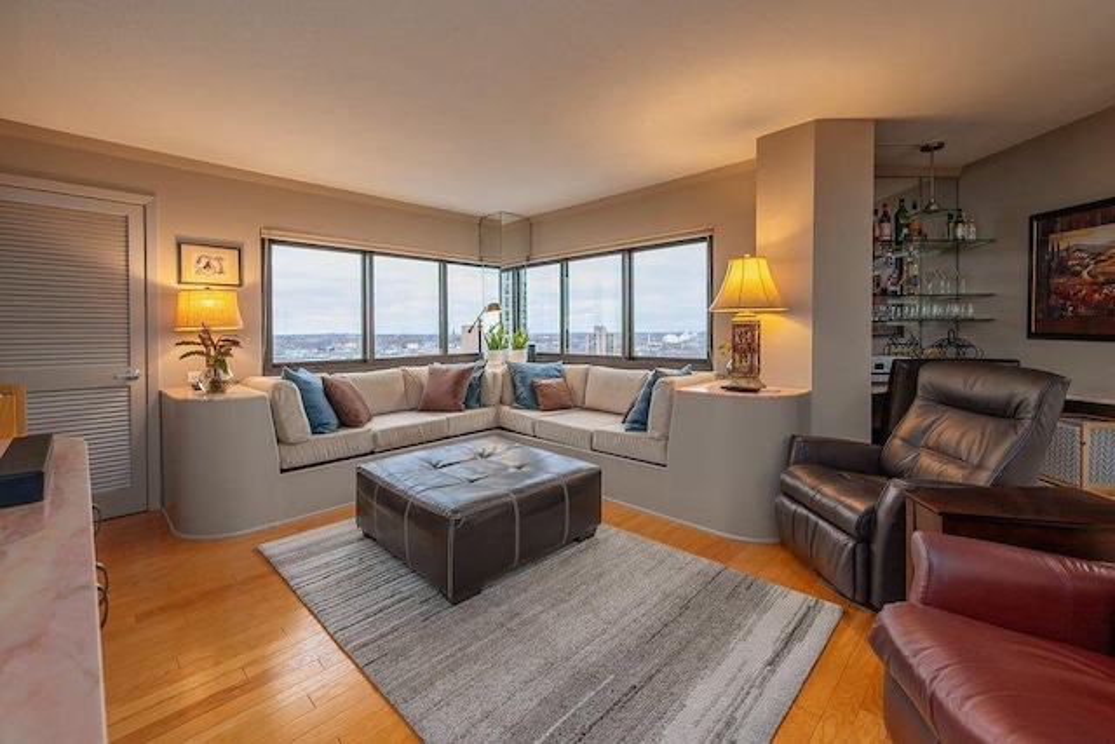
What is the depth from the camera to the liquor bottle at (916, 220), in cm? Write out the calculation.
Edges: (913, 200), (916, 240)
Real span across the line of sight ≈ 28.0 cm
Span in pixels = √((916 − 913)² + (240 − 200)²) = 40 px
Focal length ≈ 510 px
Depth = focal length × real span / span in pixels = 510 × 28.0 / 40 = 357.0 cm
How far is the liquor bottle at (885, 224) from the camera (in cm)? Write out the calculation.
Edges: (884, 202), (884, 241)
Real span across the line of sight ≈ 27.9 cm
Span in pixels = 241 − 202 = 39 px
Depth = focal length × real span / span in pixels = 510 × 27.9 / 39 = 364.8 cm
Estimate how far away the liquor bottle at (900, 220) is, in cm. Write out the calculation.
Edges: (901, 198), (902, 242)
Real span across the line of sight ≈ 31.5 cm
Span in pixels = √((902 − 901)² + (242 − 198)²) = 44 px
Depth = focal length × real span / span in pixels = 510 × 31.5 / 44 = 365.1 cm
